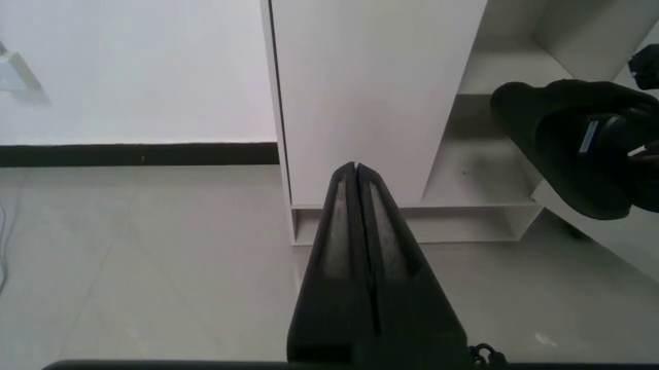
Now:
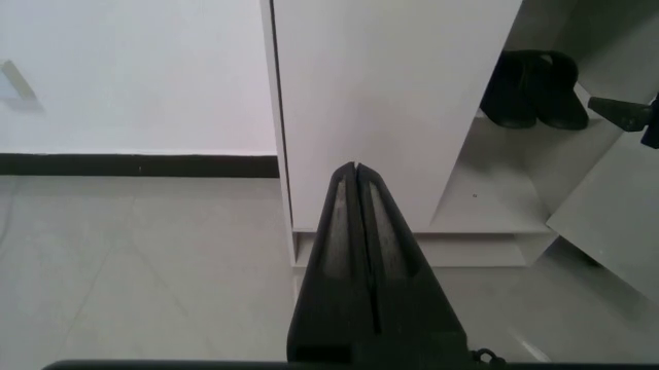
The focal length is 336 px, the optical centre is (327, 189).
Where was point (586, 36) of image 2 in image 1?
[561, 18]
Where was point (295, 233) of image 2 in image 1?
[294, 211]
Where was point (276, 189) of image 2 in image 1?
[276, 175]
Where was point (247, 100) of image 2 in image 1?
[245, 87]
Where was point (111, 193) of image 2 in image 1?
[116, 182]
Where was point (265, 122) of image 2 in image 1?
[262, 109]
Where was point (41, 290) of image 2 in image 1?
[53, 273]
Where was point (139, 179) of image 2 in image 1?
[142, 168]
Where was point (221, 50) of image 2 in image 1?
[220, 40]
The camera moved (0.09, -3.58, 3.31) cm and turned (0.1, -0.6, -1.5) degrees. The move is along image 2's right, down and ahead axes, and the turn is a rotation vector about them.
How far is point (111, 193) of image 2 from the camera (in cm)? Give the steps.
Same point in image 1: (116, 182)
Lens distortion: small
With the camera's turn undone = (116, 182) rotated by (-0.1, 0.6, 1.5) degrees = (121, 177)
Shift in y = 177 - 193 = -16 px
Pixels from centre = 177 - 189 = -12 px
Depth = (focal length * move down - pixels from centre * move ahead) / shift = (336 * (-3.58) - (-12) * 3.31) / (-16) = (-1202.88 - (-39.72)) / (-16) = -1163.16 / (-16) = 72.7 cm
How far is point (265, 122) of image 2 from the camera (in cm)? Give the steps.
Same point in image 1: (262, 109)
Lens distortion: small
With the camera's turn undone = (262, 109) rotated by (-0.1, 0.6, 1.5) degrees = (268, 108)
Shift in y = 108 - 122 = -14 px
Pixels from centre = 108 - 189 = -81 px
Depth = (focal length * move down - pixels from centre * move ahead) / shift = (336 * (-3.58) - (-81) * 3.31) / (-14) = (-1202.88 - (-268.11)) / (-14) = -934.77 / (-14) = 66.8 cm
